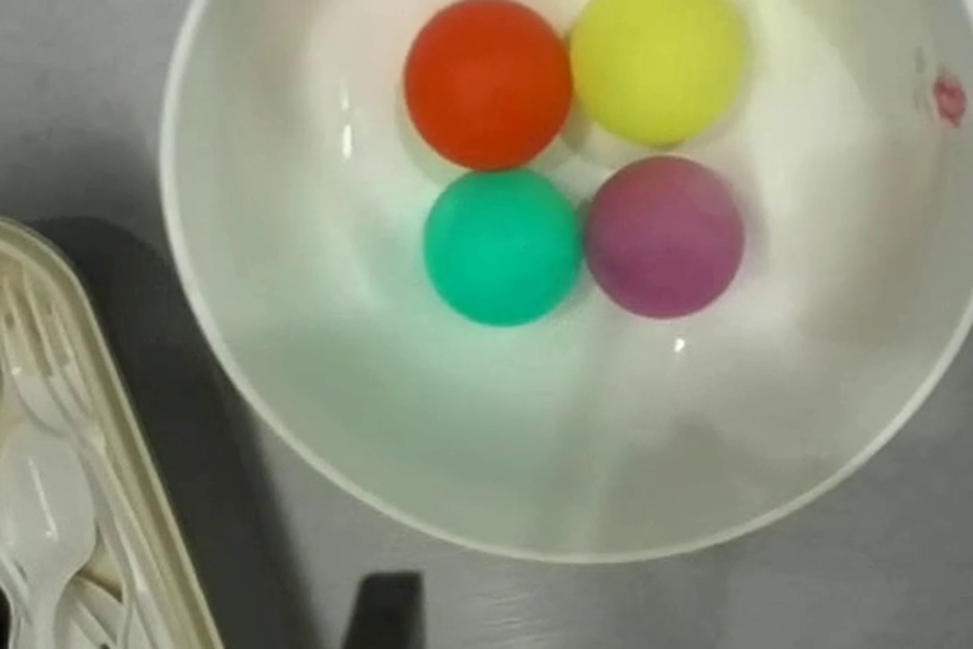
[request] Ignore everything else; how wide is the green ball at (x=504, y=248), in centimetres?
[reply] 3.9 cm.
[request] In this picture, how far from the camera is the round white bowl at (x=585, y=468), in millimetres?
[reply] 341 mm.
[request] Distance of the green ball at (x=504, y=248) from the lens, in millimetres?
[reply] 319 mm.
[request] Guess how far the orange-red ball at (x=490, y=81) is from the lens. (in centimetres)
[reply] 30.2 cm.
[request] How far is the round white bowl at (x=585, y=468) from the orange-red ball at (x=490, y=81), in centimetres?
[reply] 10.0 cm.
